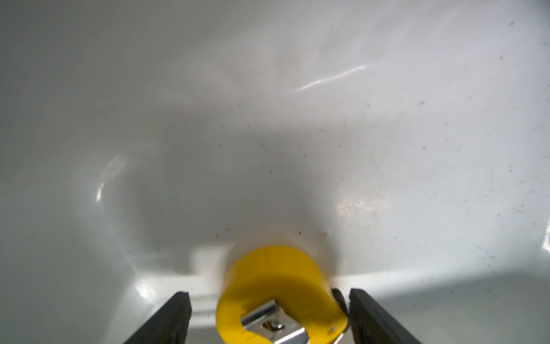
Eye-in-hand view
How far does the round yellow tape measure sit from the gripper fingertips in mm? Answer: 11
